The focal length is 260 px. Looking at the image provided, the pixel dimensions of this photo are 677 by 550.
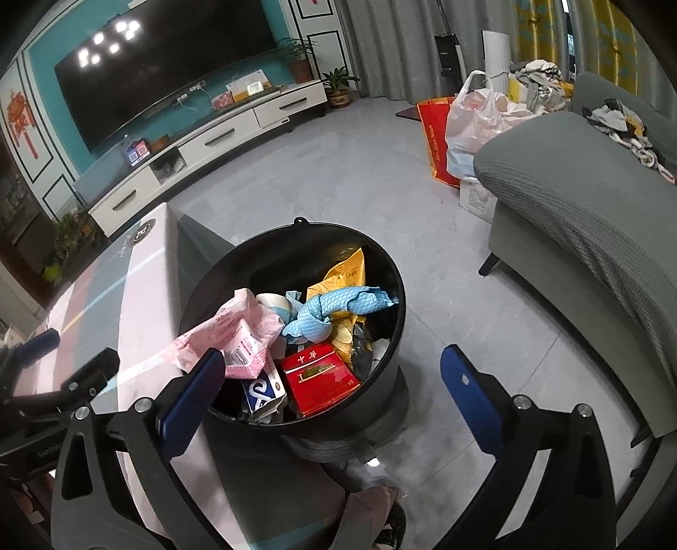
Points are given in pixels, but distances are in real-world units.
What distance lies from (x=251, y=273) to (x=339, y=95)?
7.408ft

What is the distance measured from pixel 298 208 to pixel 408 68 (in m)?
1.62

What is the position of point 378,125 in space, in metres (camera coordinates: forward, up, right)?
(1.547, 1.016, 0.291)

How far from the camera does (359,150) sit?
1.33 m

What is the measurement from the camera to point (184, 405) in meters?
0.07

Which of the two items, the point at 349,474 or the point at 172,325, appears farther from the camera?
the point at 349,474

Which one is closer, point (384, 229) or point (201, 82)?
point (384, 229)

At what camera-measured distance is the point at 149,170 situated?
1.36 m

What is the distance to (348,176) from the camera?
116.4 centimetres

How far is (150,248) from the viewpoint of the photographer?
0.38 meters

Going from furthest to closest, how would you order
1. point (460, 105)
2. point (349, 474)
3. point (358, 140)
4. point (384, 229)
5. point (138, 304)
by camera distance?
point (358, 140)
point (384, 229)
point (460, 105)
point (349, 474)
point (138, 304)

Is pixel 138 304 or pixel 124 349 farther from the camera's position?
pixel 138 304

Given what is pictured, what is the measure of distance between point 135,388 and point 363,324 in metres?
0.27

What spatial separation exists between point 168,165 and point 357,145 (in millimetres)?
1335

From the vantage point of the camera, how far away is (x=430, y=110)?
771 mm

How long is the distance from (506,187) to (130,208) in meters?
2.09

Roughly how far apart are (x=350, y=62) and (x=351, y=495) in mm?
2846

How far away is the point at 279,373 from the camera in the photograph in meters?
0.26

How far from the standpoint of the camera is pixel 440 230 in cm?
82.0

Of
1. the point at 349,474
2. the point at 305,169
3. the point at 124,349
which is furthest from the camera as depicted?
the point at 305,169

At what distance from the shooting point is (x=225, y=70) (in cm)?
141.8

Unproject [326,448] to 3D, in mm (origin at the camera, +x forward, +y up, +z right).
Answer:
(284, -225, -12)

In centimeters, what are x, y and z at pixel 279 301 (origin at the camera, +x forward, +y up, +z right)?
(31.5, -3.2, -6.9)
